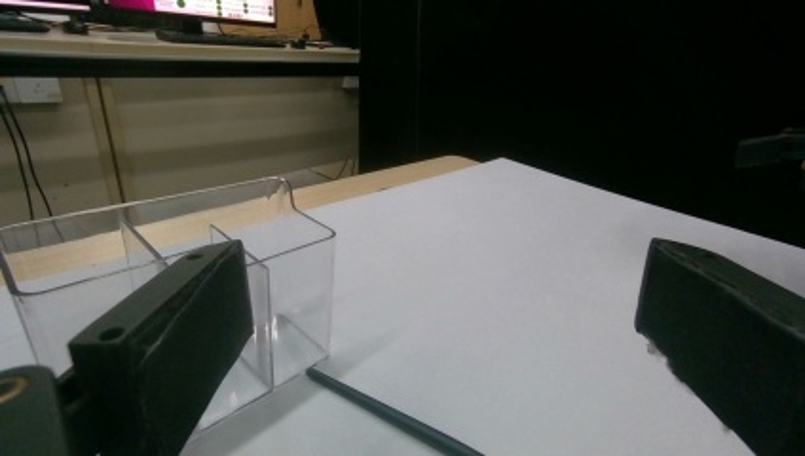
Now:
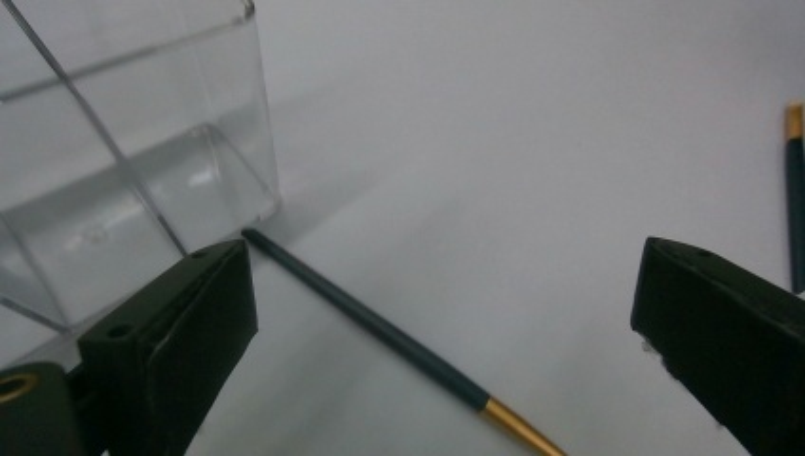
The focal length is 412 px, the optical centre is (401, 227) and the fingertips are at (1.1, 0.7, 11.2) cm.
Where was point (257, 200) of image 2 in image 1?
[314, 354]
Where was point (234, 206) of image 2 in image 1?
[299, 358]
